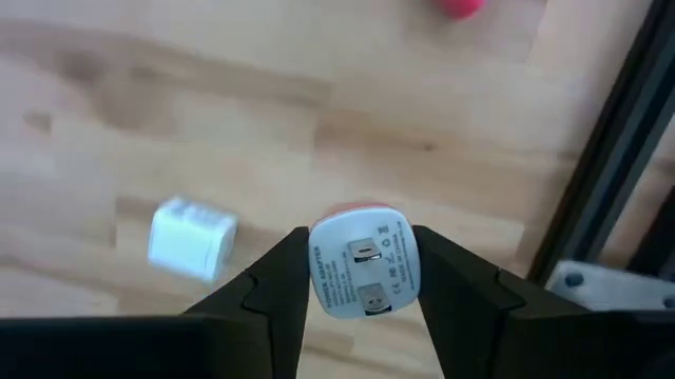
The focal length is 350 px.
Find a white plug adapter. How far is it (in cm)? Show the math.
Location: (364, 254)
Edges: (355, 208), (373, 315)
Size in pixels = √((373 − 355)² + (315 − 208)²) = 109 px
True size ≈ 3.0 cm
Distance = focal length × true size / size in pixels = 350 × 3.0 / 109 = 9.6 cm
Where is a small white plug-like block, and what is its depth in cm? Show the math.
Location: (193, 231)
Edges: (180, 272), (201, 204)
Size in pixels = √((201 − 180)² + (272 − 204)²) = 71 px
True size ≈ 4.5 cm
Distance = focal length × true size / size in pixels = 350 × 4.5 / 71 = 22.2 cm
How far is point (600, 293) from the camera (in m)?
0.192
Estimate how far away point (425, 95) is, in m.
0.193
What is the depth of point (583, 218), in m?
0.187
